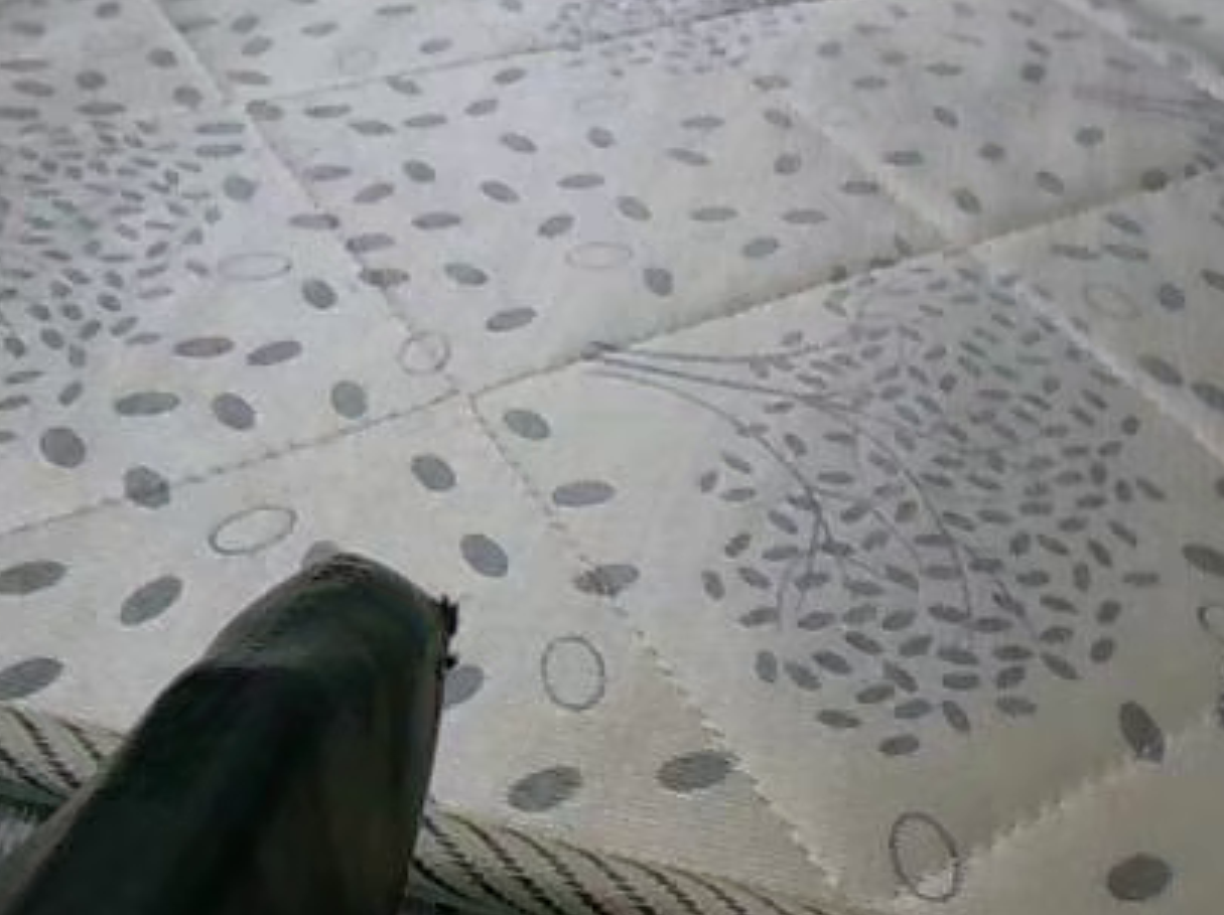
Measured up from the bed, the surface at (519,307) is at 0.0 cm.
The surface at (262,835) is 6.7 cm above the bed.
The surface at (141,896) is 7.0 cm above the bed.
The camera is 12.7 cm above the bed.
